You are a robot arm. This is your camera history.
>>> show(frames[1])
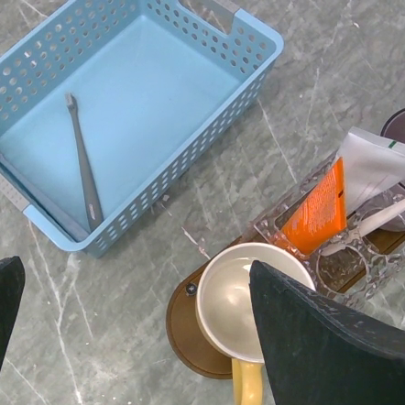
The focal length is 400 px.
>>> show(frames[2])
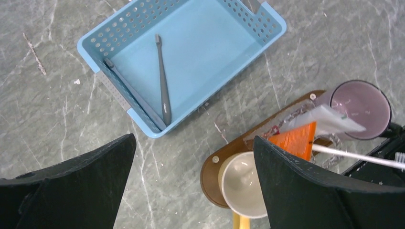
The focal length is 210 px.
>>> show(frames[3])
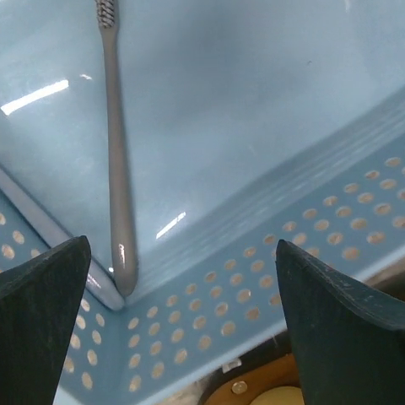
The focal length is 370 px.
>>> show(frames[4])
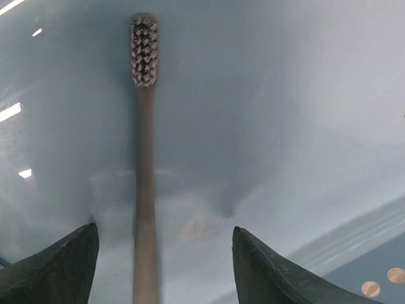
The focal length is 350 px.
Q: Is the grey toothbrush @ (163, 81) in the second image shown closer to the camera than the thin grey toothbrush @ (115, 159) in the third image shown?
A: nope
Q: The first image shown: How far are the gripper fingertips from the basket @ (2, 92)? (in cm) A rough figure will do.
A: 35
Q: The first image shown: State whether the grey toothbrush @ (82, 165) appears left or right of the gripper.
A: left
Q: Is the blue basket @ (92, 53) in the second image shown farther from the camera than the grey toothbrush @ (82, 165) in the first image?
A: nope
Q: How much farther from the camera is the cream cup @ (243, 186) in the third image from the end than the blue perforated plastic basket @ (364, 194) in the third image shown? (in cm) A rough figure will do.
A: 13
